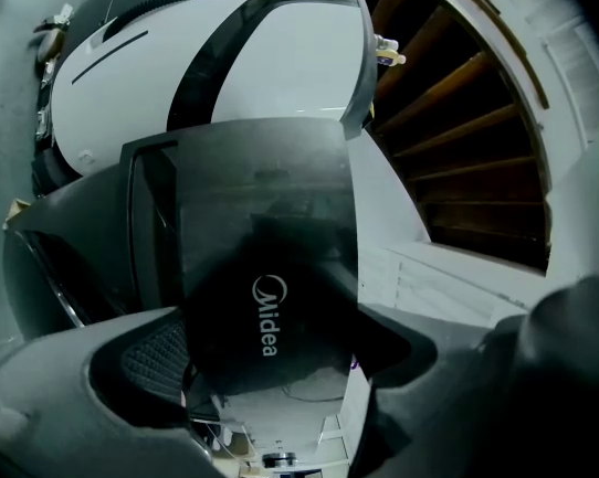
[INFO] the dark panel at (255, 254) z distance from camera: 9 centimeters
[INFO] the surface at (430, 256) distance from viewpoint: 165 centimeters
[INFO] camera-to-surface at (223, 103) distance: 22 centimeters
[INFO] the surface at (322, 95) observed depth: 26 centimeters
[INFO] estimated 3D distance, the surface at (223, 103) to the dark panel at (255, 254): 30 centimeters
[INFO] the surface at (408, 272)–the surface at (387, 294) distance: 69 centimeters
